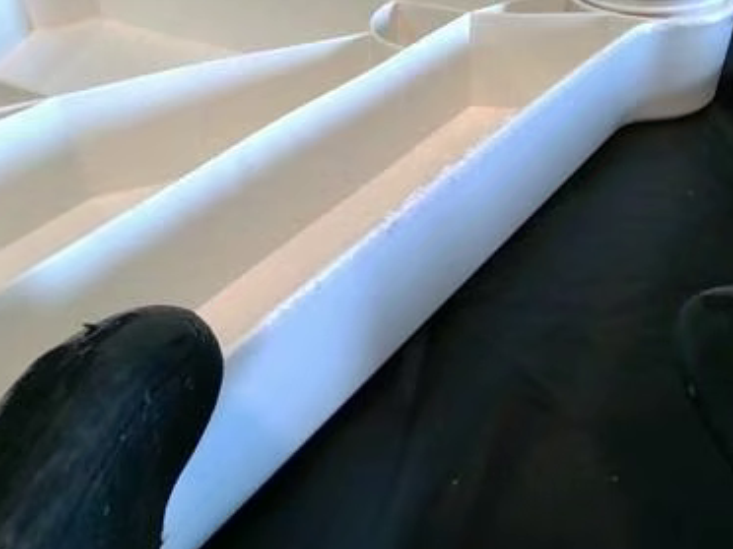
> Is pixel (511, 542) more distant from the camera than 88 millimetres?
Yes.
> how far pixel (302, 485) from pixel (666, 97)
Tell me briefly.
170 millimetres
> If I drew a straight line from pixel (718, 252) to pixel (288, 463), how long would it be? Tell me briefly.
Approximately 118 millimetres.
